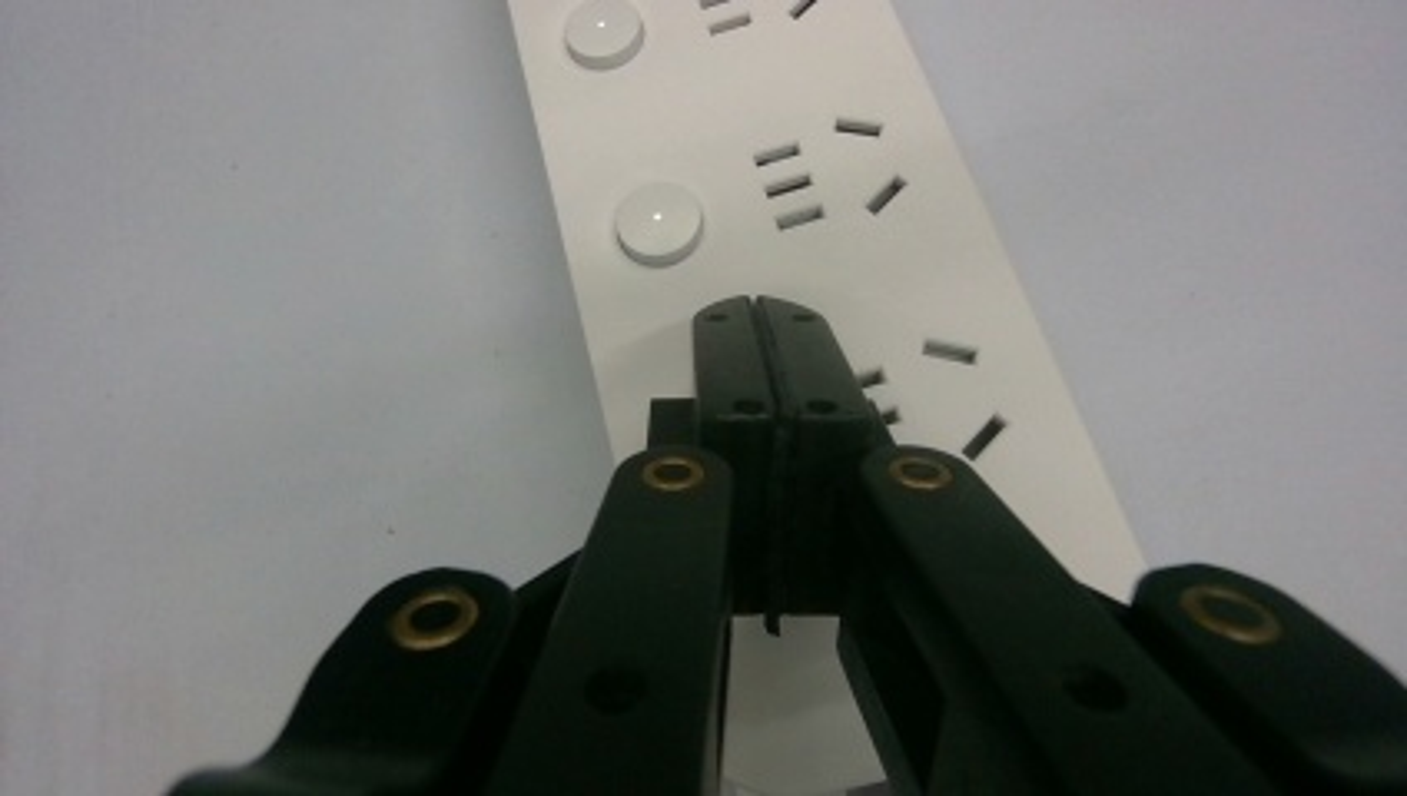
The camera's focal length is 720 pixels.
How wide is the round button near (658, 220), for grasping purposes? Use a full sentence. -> A gripper closing on the round button near (658, 220) needs an opening of about 1.5 cm.
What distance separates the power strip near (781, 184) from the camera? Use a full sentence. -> From where the picture was taken, the power strip near (781, 184) is about 13.1 cm away.
